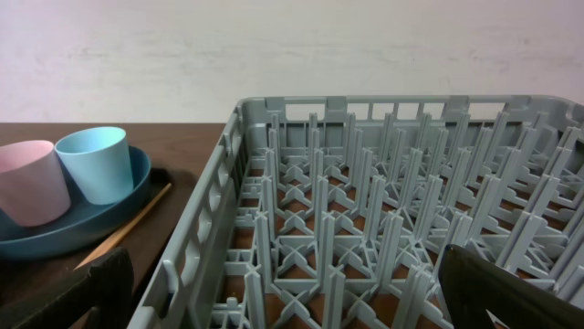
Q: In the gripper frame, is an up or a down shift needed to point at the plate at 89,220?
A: down
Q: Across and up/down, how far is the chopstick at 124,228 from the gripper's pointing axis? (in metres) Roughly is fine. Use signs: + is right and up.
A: [-0.19, -0.14]
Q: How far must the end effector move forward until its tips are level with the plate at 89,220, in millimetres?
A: 177
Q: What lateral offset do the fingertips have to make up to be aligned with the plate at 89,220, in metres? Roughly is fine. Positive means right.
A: -0.21
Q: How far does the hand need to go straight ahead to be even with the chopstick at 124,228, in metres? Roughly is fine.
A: 0.21
